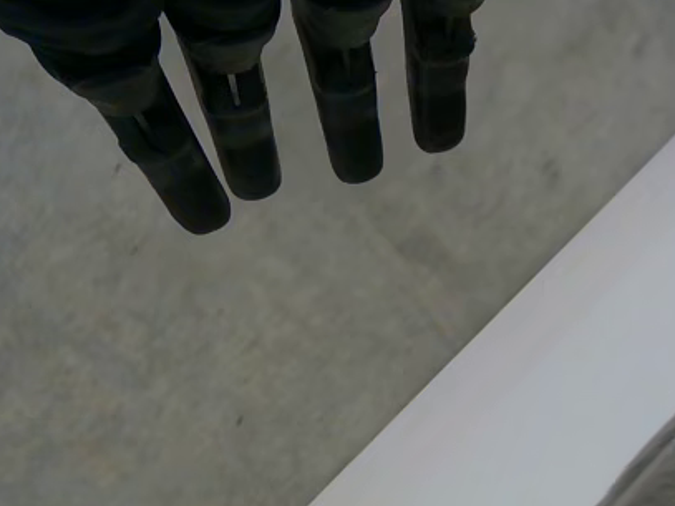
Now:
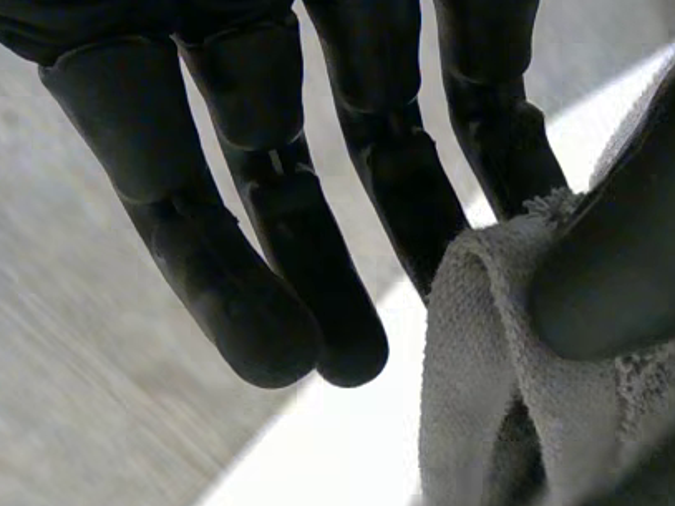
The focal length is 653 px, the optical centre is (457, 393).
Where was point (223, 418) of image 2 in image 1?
[466, 293]
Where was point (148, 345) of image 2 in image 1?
[409, 213]
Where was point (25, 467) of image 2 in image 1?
[303, 314]
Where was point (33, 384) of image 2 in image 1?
[314, 237]
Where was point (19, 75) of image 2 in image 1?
out of view
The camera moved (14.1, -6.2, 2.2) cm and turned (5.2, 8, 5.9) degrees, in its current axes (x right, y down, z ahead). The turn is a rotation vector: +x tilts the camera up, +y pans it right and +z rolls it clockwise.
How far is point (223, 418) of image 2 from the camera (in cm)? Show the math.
In image 1: (466, 293)
Lens distortion: small
With the camera's turn undone = (466, 293) rotated by (-5.2, -8, -5.9) degrees = (368, 357)
Disparity in x = 368 − 223 = 145 px
Pixels from centre = 368 − 457 = -89 px
Depth = (focal length × move right − pixels from centre × move ahead) ÷ disparity = (653 × 14.1 − (-89) × 2.2) ÷ 145 = (9207.3 − (-195.8)) ÷ 145 = 9403.1 ÷ 145 = 64.8 cm
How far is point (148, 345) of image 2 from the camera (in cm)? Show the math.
In image 1: (409, 213)
Lens distortion: small
With the camera's turn undone = (409, 213) rotated by (-5.2, -8, -5.9) degrees = (302, 283)
Disparity in x = 302 − 148 = 154 px
Pixels from centre = 302 − 457 = -155 px
Depth = (focal length × move right − pixels from centre × move ahead) ÷ disparity = (653 × 14.1 − (-155) × 2.2) ÷ 154 = (9207.3 − (-341)) ÷ 154 = 9548.3 ÷ 154 = 62.0 cm
